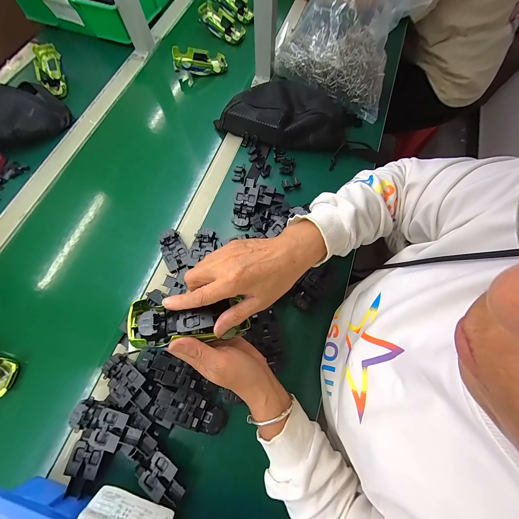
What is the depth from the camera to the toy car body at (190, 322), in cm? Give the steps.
Edges: (127, 330), (250, 321)
Real span across the line of sight ≈ 13.7 cm
Span in pixels = √((250 − 127)² + (330 − 321)²) = 123 px
Focal length ≈ 230 px
Depth = focal length × real span / span in pixels = 230 × 13.7 / 123 = 25.6 cm
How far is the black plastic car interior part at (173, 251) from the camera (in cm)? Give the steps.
Edges: (163, 231), (182, 268)
Real span across the line of sight ≈ 7.7 cm
Span in pixels = √((182 − 163)² + (268 − 231)²) = 42 px
Depth = focal length × real span / span in pixels = 230 × 7.7 / 42 = 42.2 cm
